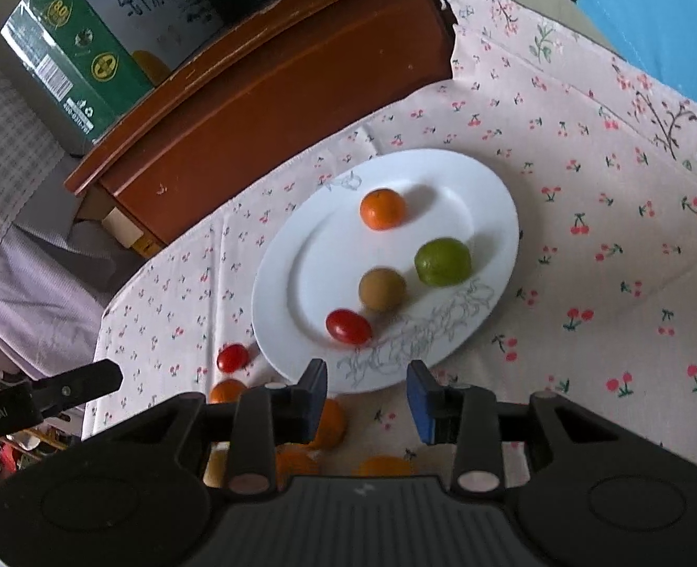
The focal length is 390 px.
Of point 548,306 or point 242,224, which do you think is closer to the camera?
point 548,306

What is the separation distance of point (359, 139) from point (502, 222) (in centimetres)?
20.9

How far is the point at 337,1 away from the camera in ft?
0.988

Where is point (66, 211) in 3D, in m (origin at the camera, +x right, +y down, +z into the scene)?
(-0.501, -0.125, 0.550)

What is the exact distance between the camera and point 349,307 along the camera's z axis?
0.263m

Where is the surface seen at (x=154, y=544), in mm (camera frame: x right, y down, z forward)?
(-27, 36, 40)

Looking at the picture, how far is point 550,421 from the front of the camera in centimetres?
7.1

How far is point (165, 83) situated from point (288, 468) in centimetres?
35.3

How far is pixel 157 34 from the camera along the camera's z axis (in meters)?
0.337

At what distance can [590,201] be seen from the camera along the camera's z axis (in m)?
0.215

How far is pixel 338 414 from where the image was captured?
8.25 inches

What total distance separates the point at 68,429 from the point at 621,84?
1.131 meters

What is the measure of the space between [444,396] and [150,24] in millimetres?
467

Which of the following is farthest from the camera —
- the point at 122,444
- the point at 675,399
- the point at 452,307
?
the point at 452,307

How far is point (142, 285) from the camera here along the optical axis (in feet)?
1.506

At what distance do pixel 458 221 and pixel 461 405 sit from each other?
0.599 feet

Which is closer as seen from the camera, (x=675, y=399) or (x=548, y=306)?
(x=675, y=399)

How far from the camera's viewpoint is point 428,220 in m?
0.271

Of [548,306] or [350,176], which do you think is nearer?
[548,306]

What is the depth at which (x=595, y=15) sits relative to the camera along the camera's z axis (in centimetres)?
13.8

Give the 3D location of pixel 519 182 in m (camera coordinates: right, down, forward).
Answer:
(0.122, -0.072, 0.254)

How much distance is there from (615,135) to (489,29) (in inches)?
6.14

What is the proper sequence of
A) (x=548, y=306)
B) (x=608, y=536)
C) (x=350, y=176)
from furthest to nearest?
(x=350, y=176) → (x=548, y=306) → (x=608, y=536)
